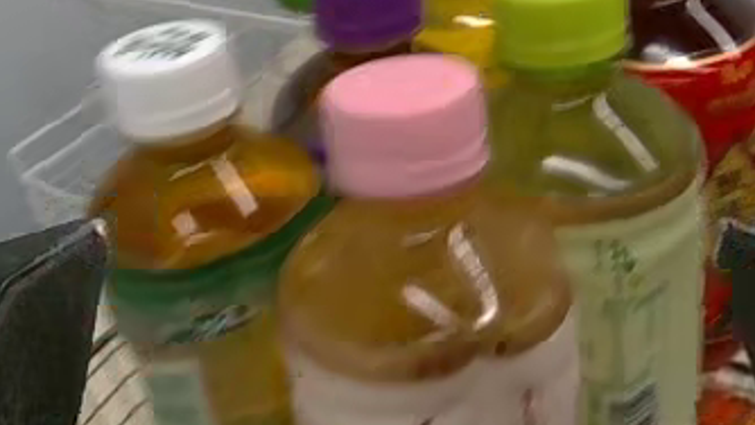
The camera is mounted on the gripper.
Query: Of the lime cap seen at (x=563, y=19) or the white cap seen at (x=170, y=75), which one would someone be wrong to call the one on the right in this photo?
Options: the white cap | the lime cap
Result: the white cap
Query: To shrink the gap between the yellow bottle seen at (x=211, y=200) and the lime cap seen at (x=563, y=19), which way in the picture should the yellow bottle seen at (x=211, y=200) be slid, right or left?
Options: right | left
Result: right
